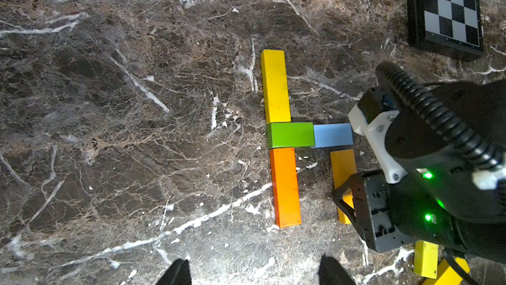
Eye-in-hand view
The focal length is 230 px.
The yellow block at pixel x=275, y=86 lies ahead of the gripper tips, along the gripper axis, by 233 millimeters.
The Euclidean distance from the gripper fingertips to the orange block at pixel x=285, y=187 is 198 millimeters.
The along-axis distance from the fingertips to the green block at pixel x=289, y=135 works out to 204 millimeters.
In its own frame, the gripper should go toward the yellow block at pixel x=275, y=86 by 30 millimeters to the right and 4 millimeters up.
Horizontally, the green block at pixel x=289, y=135 is offset from the gripper to the right.
